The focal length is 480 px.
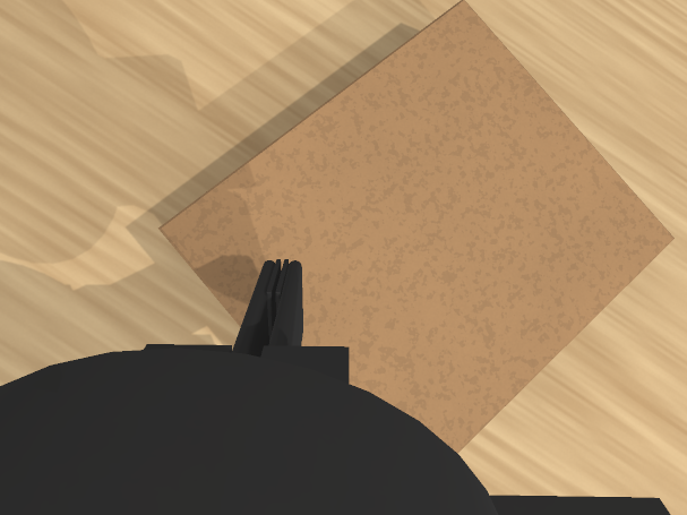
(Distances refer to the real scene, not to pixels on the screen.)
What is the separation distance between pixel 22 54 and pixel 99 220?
0.06 m

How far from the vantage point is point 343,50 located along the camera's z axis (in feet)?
0.56

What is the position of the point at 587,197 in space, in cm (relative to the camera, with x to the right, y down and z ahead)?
(7.6, -1.9, 14.9)

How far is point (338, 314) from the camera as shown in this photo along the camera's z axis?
134mm

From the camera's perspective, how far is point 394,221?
14.0 centimetres

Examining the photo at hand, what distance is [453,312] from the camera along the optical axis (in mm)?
139

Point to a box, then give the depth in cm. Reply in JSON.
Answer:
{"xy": [431, 226], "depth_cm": 14.2}

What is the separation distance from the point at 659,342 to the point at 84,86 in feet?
0.70

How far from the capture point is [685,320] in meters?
0.17

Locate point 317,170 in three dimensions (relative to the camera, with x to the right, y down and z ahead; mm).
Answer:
(-8, -25, 140)

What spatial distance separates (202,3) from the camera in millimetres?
168

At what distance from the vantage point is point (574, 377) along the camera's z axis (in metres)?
0.16

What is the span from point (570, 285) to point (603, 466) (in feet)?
0.22

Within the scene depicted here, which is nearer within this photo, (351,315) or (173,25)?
(351,315)

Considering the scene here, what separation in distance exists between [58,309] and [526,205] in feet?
0.48

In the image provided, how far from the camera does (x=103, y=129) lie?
0.515 ft

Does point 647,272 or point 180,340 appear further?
point 647,272
